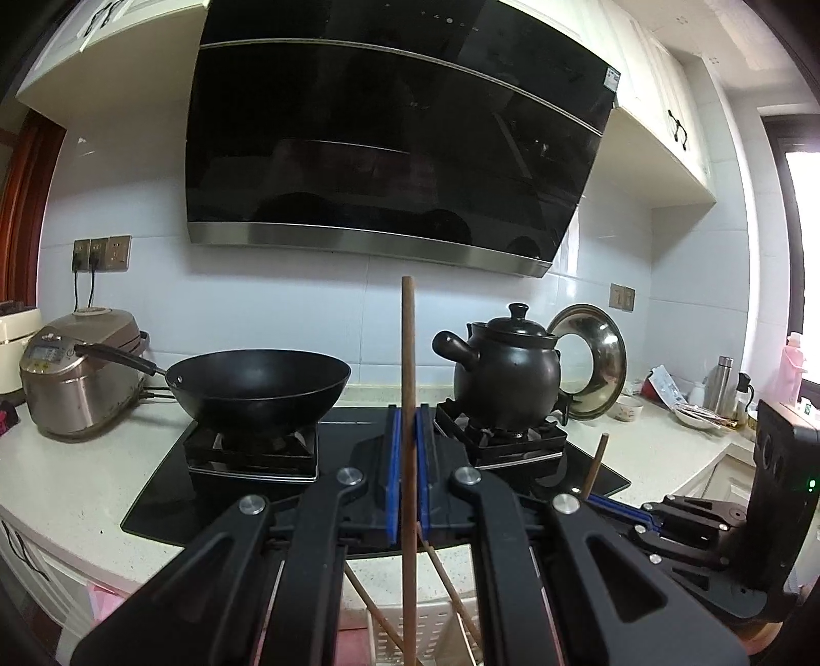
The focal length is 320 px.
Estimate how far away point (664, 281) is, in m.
1.015
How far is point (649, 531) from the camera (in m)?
0.112
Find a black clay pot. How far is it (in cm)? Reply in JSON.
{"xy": [508, 368], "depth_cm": 51.1}
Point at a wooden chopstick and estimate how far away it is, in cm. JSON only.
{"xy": [459, 606], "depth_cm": 18.9}
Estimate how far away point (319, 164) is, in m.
0.526
